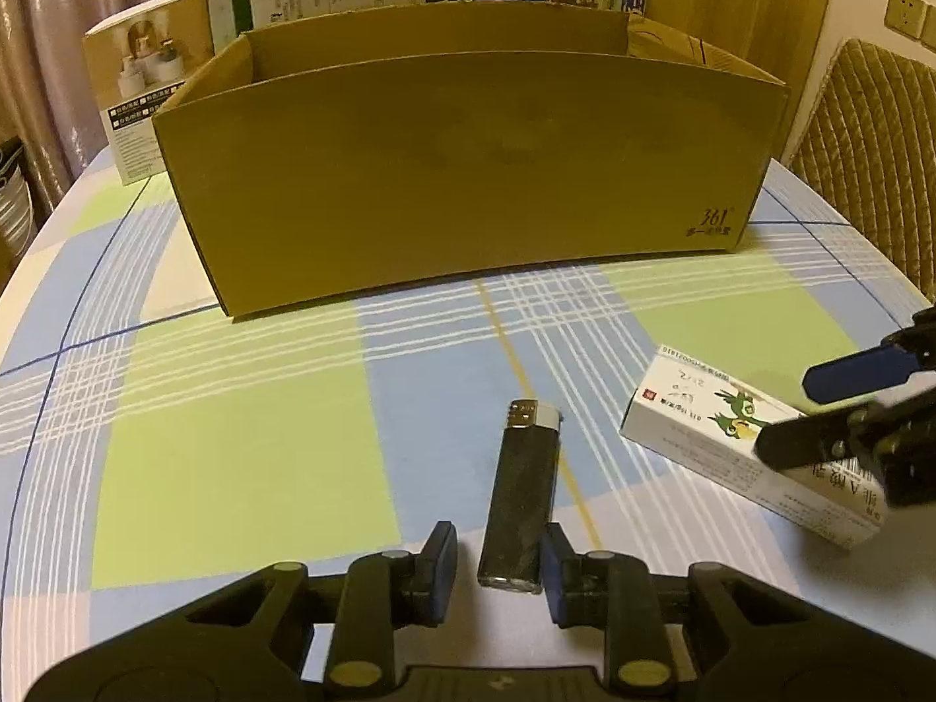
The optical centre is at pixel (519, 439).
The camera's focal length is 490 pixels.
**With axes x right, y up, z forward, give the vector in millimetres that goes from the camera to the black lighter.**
(10, -21, 188)

